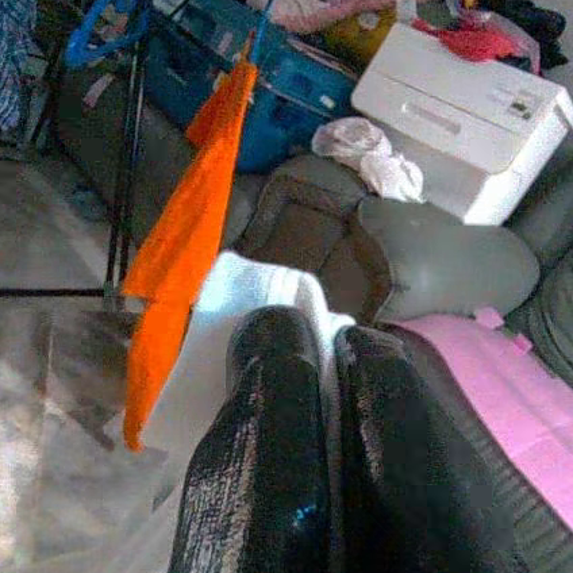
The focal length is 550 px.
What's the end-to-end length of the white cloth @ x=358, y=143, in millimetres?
220 millimetres
